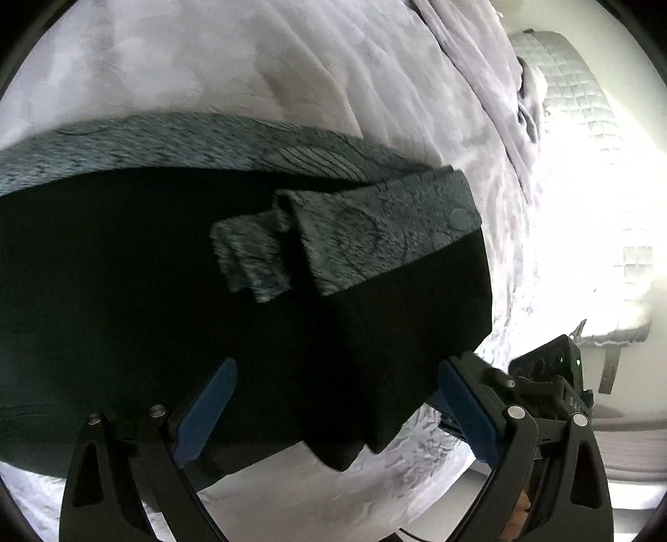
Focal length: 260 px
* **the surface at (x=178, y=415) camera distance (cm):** 6
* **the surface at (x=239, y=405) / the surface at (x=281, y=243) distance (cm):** 9
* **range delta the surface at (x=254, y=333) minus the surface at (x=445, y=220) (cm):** -5
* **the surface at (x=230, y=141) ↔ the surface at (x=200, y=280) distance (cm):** 8
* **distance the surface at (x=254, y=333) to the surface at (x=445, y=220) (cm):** 15
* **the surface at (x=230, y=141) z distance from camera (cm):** 11
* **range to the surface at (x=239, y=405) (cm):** 11
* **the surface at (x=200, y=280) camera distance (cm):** 11
